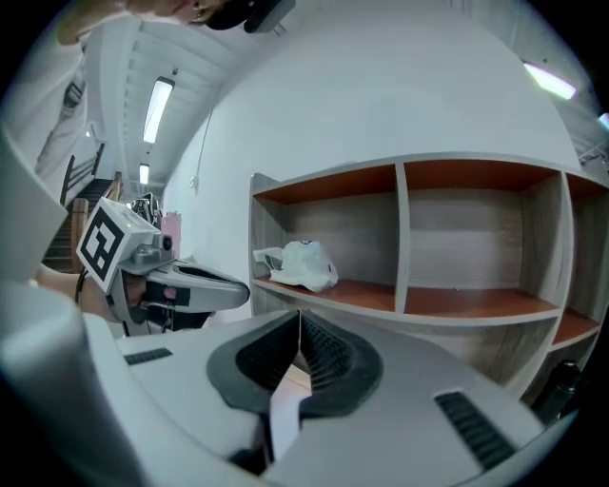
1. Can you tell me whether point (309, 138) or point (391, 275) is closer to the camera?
point (391, 275)
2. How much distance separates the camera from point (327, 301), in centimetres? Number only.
22.2
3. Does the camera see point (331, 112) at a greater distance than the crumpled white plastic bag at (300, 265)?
Yes
